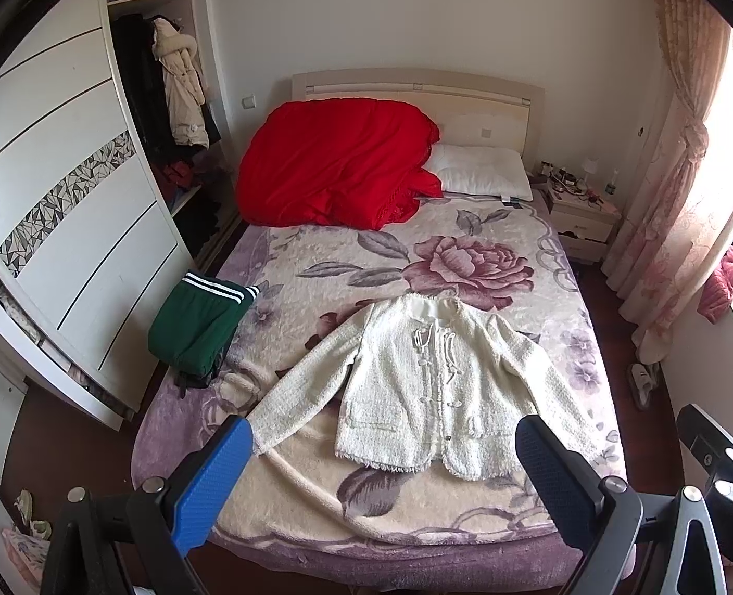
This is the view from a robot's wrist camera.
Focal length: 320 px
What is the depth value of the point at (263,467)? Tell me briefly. Maybe 61.7 cm.
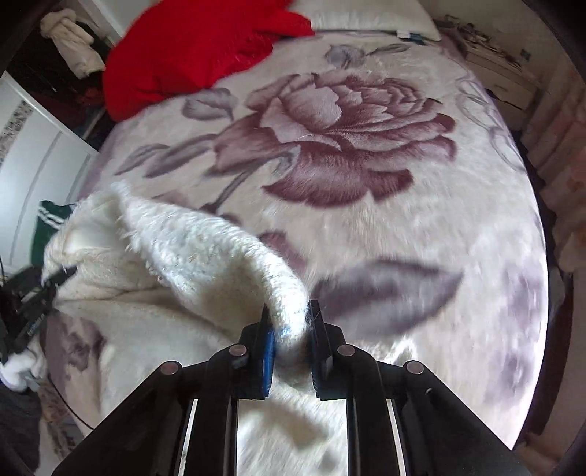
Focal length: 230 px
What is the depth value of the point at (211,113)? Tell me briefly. Maybe 47.7 cm.
